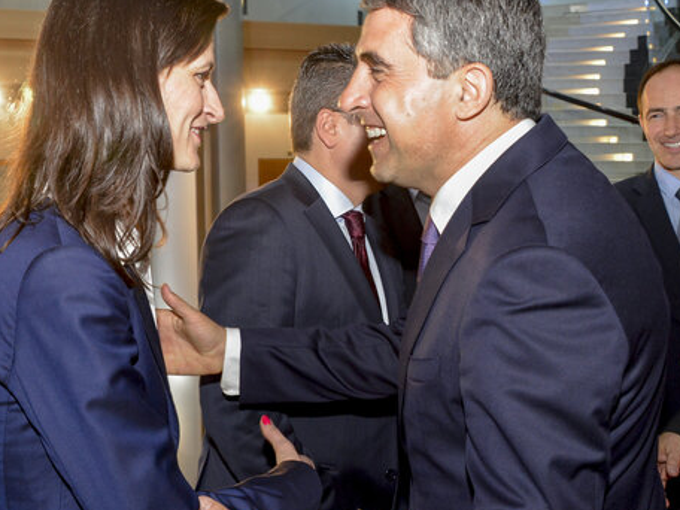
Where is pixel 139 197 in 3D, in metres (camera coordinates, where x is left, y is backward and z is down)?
(0.32, -1.46, -0.09)

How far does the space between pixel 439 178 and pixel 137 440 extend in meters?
0.67

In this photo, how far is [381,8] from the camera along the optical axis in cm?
156

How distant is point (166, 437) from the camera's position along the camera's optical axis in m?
1.31

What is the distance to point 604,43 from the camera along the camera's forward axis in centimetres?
1196

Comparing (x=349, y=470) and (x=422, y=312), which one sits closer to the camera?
(x=422, y=312)

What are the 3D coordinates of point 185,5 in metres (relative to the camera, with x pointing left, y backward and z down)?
(0.26, -1.53, -0.42)

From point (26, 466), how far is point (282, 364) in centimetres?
102

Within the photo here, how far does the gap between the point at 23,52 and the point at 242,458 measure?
30.8ft

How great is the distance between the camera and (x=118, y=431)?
1255mm

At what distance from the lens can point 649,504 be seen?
1430mm

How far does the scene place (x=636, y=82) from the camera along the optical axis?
11.0 metres

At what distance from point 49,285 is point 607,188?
0.85 metres

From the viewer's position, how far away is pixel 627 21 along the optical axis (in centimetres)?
1236

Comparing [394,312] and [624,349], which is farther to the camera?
[394,312]

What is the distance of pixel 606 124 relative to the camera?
9974mm

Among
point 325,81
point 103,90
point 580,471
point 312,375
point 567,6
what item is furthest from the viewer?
point 567,6

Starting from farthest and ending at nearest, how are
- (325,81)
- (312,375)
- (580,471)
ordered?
(325,81) > (312,375) > (580,471)

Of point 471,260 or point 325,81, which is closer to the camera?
point 471,260

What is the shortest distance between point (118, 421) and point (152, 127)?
1.57 feet

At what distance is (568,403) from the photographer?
118 cm

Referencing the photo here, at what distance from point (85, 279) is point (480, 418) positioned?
1.89 feet

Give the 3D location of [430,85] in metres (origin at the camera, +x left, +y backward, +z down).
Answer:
(-0.15, -1.50, -0.28)
